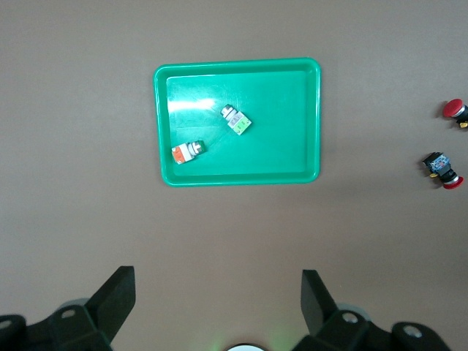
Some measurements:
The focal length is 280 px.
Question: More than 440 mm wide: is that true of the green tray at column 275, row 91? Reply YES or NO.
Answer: NO

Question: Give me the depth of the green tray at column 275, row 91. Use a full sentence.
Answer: The camera sees the green tray at column 275, row 91 at a depth of 59.3 cm.

